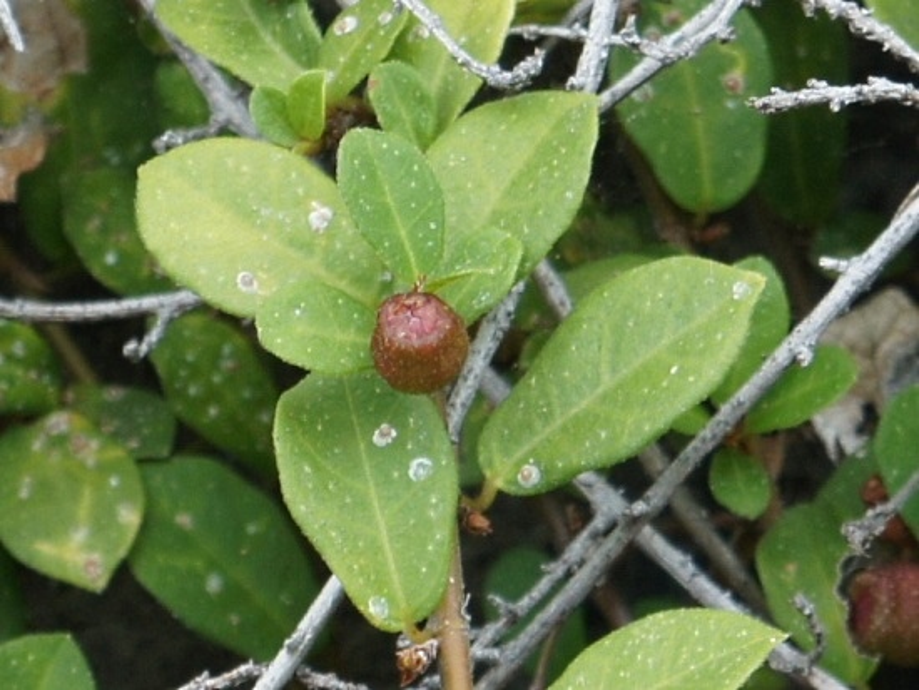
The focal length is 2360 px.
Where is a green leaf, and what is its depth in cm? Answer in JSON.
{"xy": [620, 371], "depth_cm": 19.6}
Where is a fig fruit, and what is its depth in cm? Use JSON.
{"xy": [418, 343], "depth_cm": 18.6}
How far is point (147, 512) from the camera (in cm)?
24.7
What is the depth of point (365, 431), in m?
0.20
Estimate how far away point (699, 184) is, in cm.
25.6
